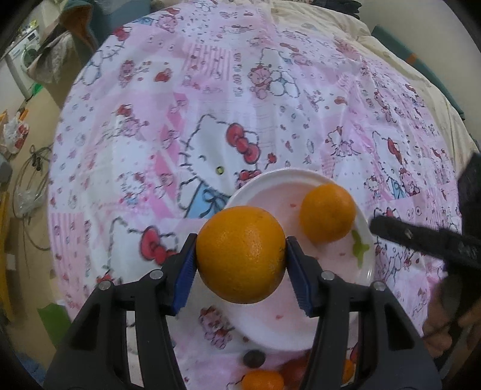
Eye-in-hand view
farther from camera: the white plate at 274,322 or the biggest orange at 241,244?
white plate
Looking at the picture, what's the actual width of the biggest orange at 241,244? In centimeters, please. Digits only.
4.9
